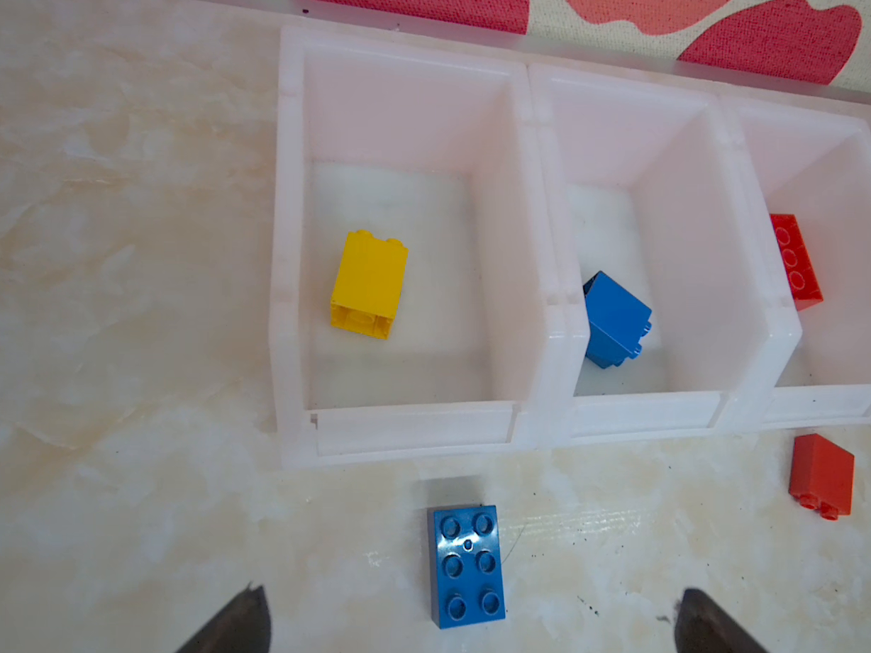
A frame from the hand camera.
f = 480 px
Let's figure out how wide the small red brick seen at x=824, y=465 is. I'd put it at 3.8 centimeters.
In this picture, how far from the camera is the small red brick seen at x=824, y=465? The small red brick seen at x=824, y=465 sits about 30.3 centimeters away.
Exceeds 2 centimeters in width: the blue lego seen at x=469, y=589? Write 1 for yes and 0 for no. 1
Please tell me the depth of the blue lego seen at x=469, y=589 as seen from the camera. Close to 22.3 centimeters.
